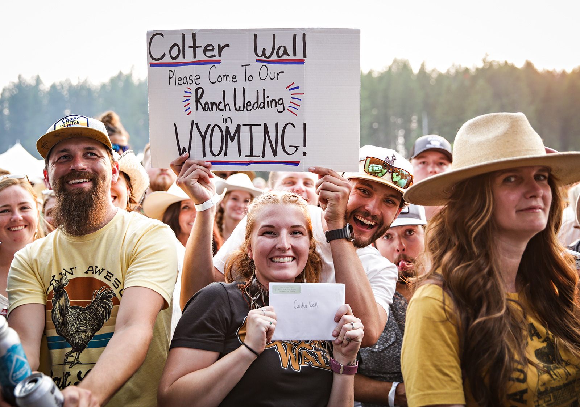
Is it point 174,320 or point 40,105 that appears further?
point 40,105

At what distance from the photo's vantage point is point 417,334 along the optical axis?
201 cm

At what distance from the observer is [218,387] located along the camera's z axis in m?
2.24

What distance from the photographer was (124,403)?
8.25 feet

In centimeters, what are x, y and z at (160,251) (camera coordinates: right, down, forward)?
(-75, 28, 269)

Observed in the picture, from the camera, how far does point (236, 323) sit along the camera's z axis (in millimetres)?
2457

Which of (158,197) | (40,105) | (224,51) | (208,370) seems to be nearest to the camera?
(208,370)

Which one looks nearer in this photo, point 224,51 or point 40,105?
point 224,51

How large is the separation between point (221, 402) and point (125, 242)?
1054 mm

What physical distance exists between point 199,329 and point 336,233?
955 mm

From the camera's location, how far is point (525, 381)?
6.40 ft

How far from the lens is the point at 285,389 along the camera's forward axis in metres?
2.32

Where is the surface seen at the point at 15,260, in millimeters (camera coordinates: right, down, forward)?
(-1603, 334, 2719)

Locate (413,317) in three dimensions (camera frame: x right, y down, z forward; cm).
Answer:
(55, 51, 208)

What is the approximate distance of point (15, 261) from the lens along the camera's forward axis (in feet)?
8.91

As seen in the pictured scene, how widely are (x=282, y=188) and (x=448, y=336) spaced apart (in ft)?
10.6

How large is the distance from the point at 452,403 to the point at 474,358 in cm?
22

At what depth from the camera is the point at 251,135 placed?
2.83m

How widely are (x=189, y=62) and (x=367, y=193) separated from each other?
151cm

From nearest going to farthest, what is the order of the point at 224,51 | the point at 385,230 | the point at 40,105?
the point at 224,51, the point at 385,230, the point at 40,105

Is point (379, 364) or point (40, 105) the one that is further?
point (40, 105)

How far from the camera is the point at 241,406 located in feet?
7.55

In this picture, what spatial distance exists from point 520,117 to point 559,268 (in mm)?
841
